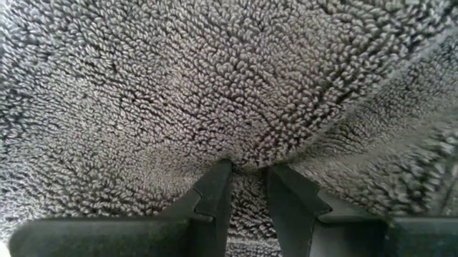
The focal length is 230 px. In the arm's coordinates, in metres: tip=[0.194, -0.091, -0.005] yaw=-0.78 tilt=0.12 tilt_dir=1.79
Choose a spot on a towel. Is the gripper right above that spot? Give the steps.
Towel: at (156, 86)
Where the gripper would land: (250, 168)
Offset right in the picture: about -0.039 m
Offset up in the picture: about 0.038 m
Picture right, in the arm's axes = (cos(yaw), sin(yaw)) = (cos(-0.78), sin(-0.78)) = (0.711, -0.703)
Picture up, in the arm's axes = (-sin(yaw), cos(yaw)) = (0.703, 0.711)
Move = offset right * picture right + offset up * picture up = -0.039 * (0.711, -0.703) + 0.038 * (0.703, 0.711) = (-0.001, 0.054) m
Target = tip + move = (0.194, -0.091) + (-0.001, 0.054) = (0.193, -0.037) m
Distance to move = sqrt((-0.001)^2 + 0.054^2) = 0.054 m
Lined up (within 0.02 m)? 0.054 >= 0.02, so no
